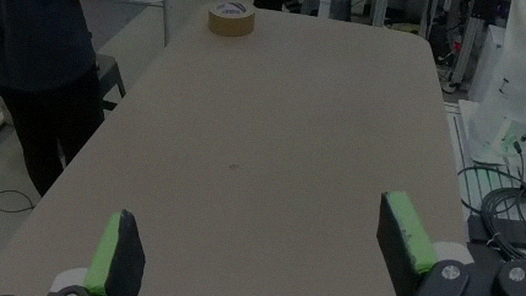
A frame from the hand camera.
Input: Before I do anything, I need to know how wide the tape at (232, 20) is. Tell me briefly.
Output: The width of the tape at (232, 20) is 104 mm.
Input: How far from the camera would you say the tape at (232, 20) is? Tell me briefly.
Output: The tape at (232, 20) has a depth from the camera of 986 mm.
